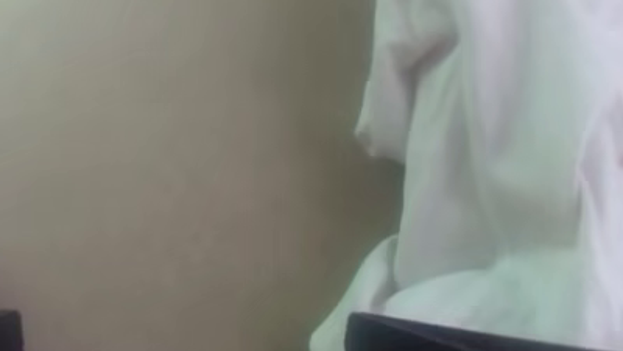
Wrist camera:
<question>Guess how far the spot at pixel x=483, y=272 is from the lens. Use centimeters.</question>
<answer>15.5 centimeters</answer>
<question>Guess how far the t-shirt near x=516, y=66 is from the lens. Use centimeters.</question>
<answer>16.6 centimeters</answer>
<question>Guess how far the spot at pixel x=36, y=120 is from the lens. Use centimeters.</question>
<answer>20.0 centimeters</answer>
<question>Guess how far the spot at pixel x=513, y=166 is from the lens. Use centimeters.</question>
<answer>16.1 centimeters</answer>
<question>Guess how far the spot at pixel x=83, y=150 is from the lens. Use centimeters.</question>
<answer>19.8 centimeters</answer>
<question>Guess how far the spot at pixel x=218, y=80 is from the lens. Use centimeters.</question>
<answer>21.1 centimeters</answer>
